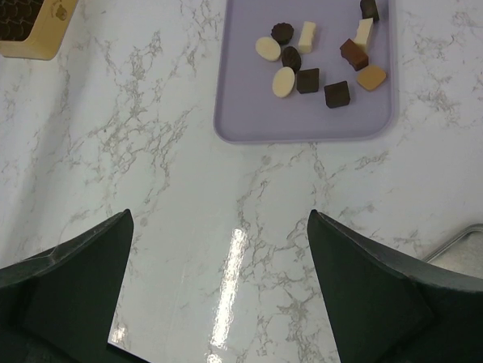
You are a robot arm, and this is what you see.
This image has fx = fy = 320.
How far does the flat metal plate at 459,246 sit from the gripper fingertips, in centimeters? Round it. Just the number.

28

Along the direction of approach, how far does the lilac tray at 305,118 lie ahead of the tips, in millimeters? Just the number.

229

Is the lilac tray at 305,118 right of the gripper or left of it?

right

